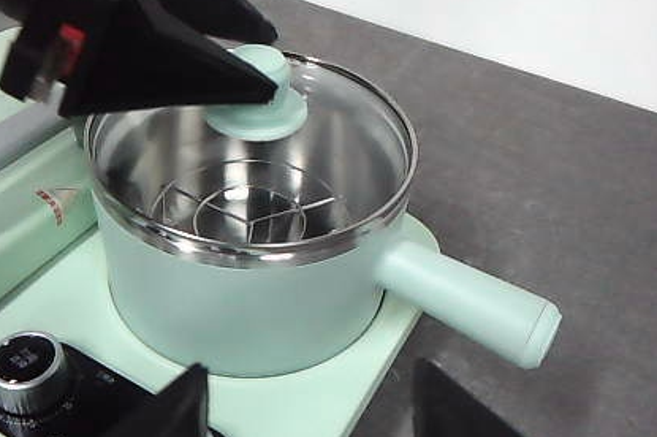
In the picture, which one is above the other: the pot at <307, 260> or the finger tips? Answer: the pot at <307, 260>
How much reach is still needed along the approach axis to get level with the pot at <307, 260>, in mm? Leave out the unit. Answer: 168
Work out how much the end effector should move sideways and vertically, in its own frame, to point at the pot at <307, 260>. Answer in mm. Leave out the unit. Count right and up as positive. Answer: [-1, -54]
